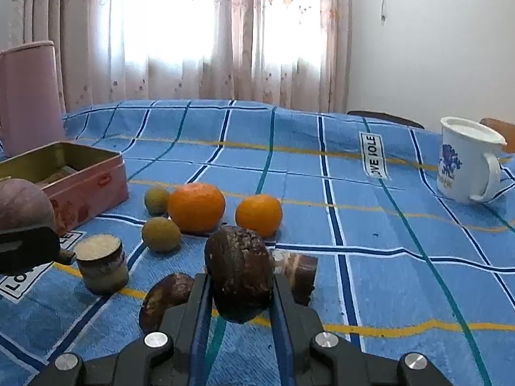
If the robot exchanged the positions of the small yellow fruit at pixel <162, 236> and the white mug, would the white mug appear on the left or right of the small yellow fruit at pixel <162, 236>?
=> left
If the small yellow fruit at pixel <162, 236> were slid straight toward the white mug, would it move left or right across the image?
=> right
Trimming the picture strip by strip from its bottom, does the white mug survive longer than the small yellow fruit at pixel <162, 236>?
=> yes
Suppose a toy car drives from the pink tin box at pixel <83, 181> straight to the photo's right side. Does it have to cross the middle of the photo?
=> yes
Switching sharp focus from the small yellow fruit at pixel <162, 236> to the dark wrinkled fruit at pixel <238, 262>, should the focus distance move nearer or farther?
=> nearer
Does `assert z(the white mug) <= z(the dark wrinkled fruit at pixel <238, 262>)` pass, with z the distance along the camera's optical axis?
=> no
